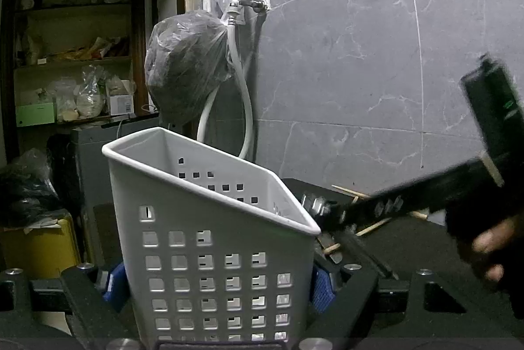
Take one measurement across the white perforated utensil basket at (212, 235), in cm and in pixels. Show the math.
Actual size ≈ 6.8 cm
Edges: (119, 237), (317, 236)
Apparent size = √((317 - 119)² + (237 - 236)²) = 198 px
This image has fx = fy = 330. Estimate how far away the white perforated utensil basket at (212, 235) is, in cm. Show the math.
Depth = focal length · actual size / apparent size = 330 · 6.8 / 198 = 11.3 cm
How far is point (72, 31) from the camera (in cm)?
183.8
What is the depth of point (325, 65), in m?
0.65
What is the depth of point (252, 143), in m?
0.98
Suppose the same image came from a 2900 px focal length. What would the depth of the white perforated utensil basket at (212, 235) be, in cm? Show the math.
Depth = focal length · actual size / apparent size = 2900 · 6.8 / 198 = 99.6 cm
